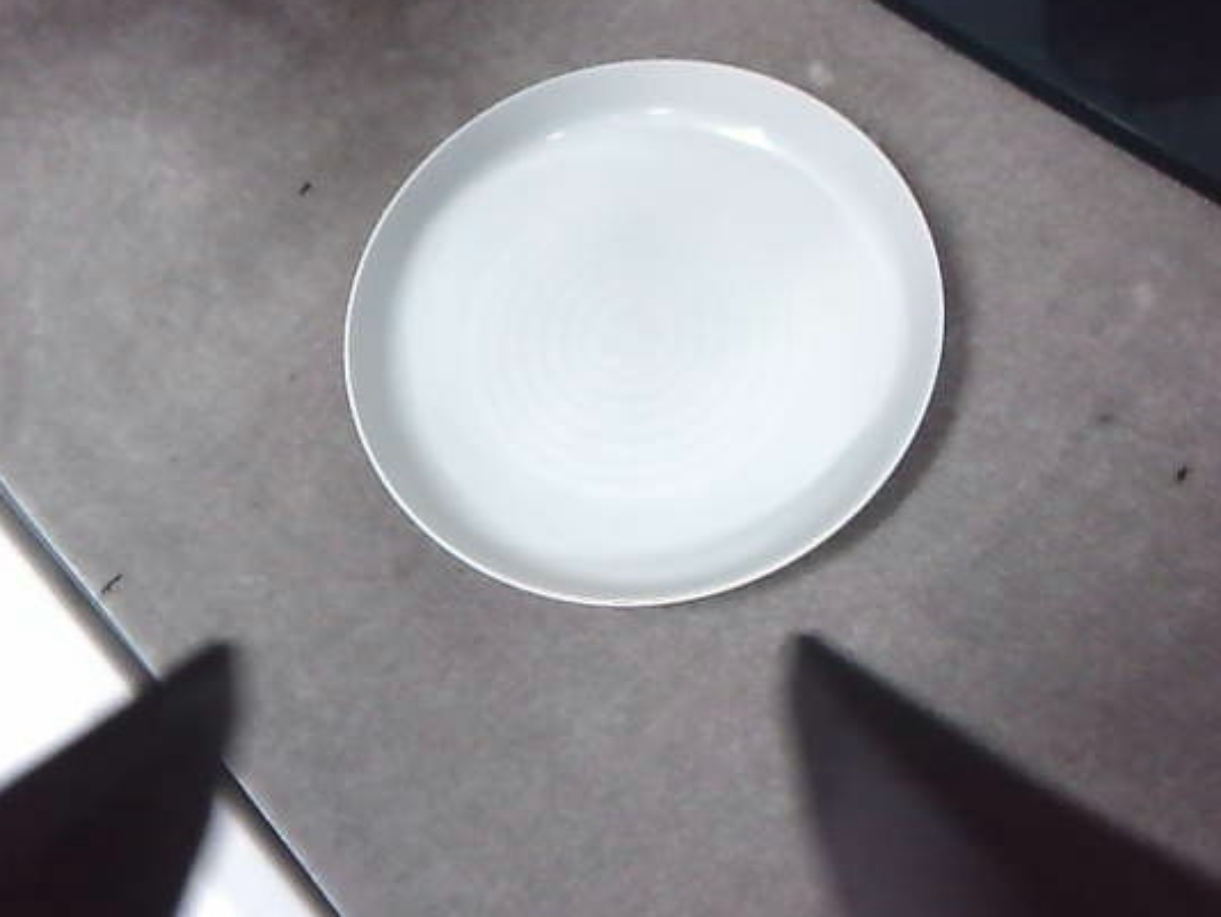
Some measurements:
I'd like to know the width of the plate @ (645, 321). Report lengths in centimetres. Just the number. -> 18.5
